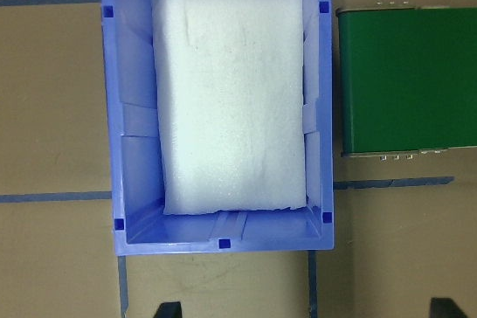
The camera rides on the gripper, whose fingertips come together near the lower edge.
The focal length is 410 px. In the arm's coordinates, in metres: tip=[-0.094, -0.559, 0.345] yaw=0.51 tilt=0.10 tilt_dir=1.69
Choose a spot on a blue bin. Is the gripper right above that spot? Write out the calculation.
Blue bin: pixel (143, 231)
Where the gripper would land: (274, 208)
Error right in the image ≈ -0.134 m
Error up in the image ≈ -0.011 m
Image right, in the arm's axes = (cos(yaw), sin(yaw)) = (cos(0.51), sin(0.51)) = (0.873, 0.488)
Image up, in the arm's axes = (-sin(yaw), cos(yaw)) = (-0.488, 0.873)
Move = error right * image right + error up * image up = -0.134 * (0.873, 0.488) + (-0.011) * (-0.488, 0.873) = (-0.112, -0.075) m
New position = tip + move = (-0.094, -0.559) + (-0.112, -0.075) = (-0.206, -0.634) m
Length of the move = sqrt((-0.112)^2 + (-0.075)^2) = 0.135 m
Lined up (within 0.02 m)? 0.135 >= 0.02, so no
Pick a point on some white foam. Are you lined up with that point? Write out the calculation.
White foam: pixel (227, 42)
Where the gripper would land: (274, 208)
Error right in the image ≈ -0.051 m
Error up in the image ≈ 0.194 m
Image right, in the arm's axes = (cos(yaw), sin(yaw)) = (cos(0.51), sin(0.51)) = (0.873, 0.488)
Image up, in the arm's axes = (-sin(yaw), cos(yaw)) = (-0.488, 0.873)
Move = error right * image right + error up * image up = -0.051 * (0.873, 0.488) + 0.194 * (-0.488, 0.873) = (-0.139, 0.144) m
New position = tip + move = (-0.094, -0.559) + (-0.139, 0.144) = (-0.233, -0.415) m
Length of the move = sqrt((-0.139)^2 + 0.144^2) = 0.200 m
Lined up (within 0.02 m)? 0.200 >= 0.02, so no
